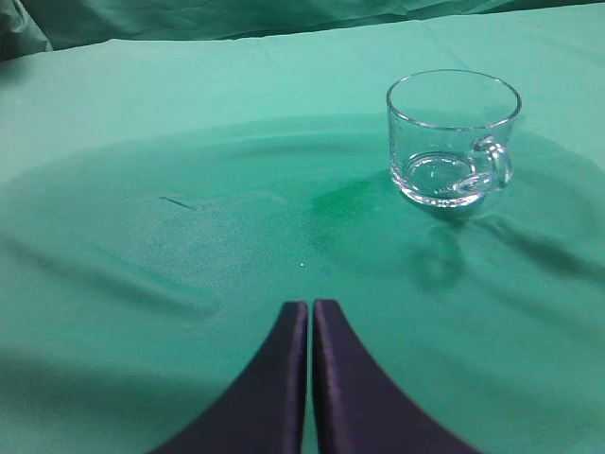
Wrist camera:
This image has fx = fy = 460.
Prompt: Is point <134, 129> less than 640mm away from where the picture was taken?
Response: yes

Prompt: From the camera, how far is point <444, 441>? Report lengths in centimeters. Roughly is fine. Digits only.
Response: 6

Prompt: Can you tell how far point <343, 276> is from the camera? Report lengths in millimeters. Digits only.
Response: 302

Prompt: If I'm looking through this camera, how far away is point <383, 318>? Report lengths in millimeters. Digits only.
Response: 274

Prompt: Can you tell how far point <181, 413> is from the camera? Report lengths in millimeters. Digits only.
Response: 237

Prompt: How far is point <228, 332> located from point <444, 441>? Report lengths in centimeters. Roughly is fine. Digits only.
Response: 22

